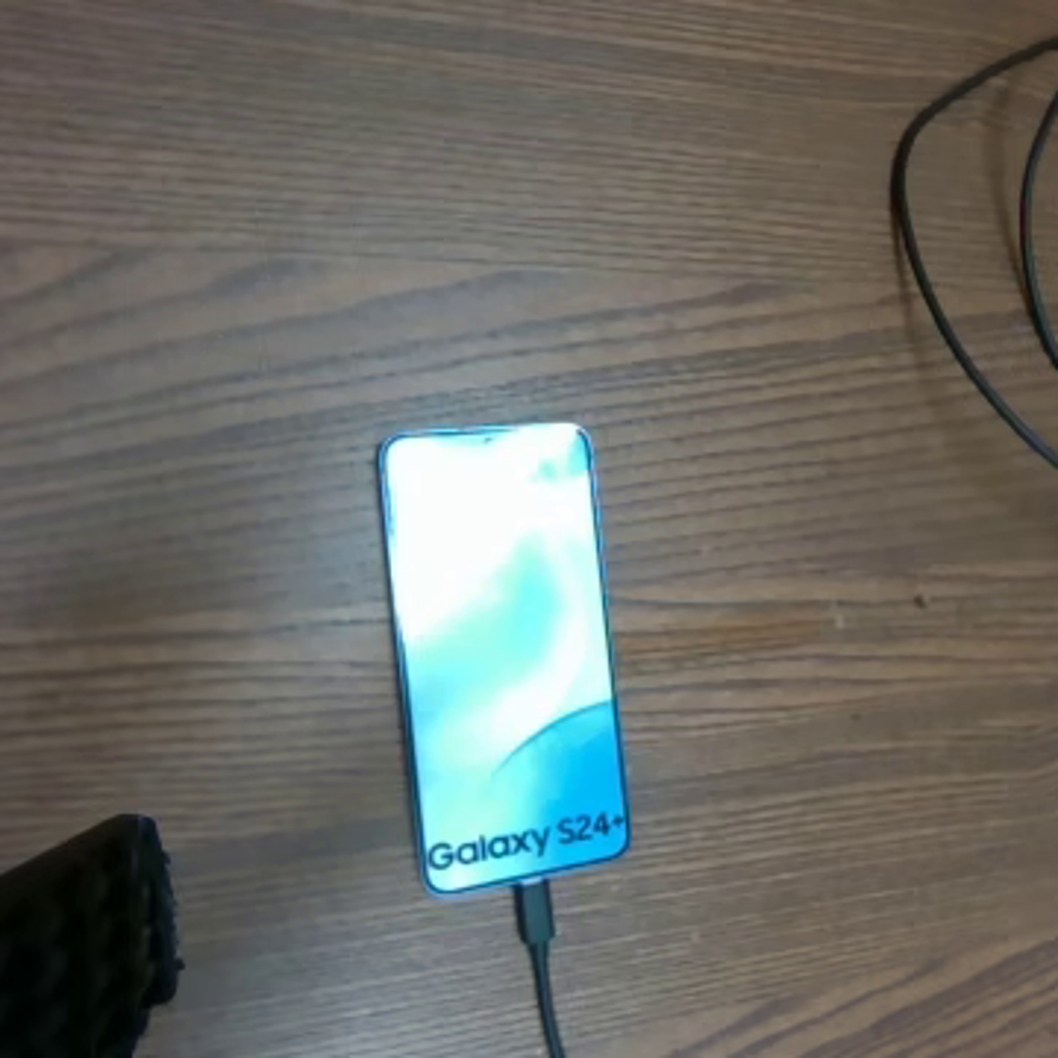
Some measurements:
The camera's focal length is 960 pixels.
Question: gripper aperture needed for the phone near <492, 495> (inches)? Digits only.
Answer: 3

